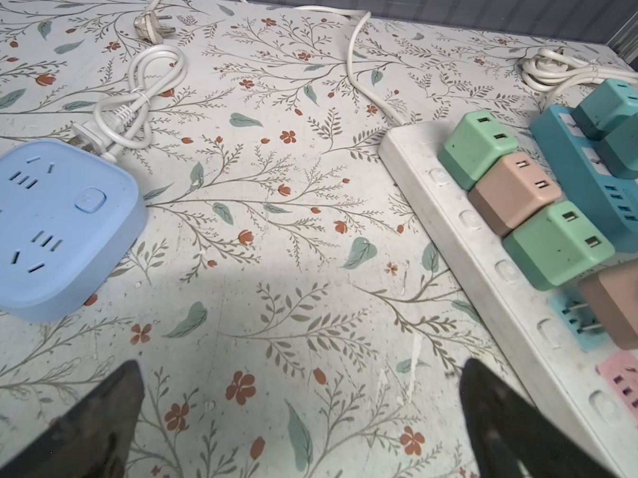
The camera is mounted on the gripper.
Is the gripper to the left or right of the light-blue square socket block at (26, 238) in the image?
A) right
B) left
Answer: A) right
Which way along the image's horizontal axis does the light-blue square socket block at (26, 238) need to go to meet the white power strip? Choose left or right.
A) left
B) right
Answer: B) right
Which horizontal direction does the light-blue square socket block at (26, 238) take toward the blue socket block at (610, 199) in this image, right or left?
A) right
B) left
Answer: A) right
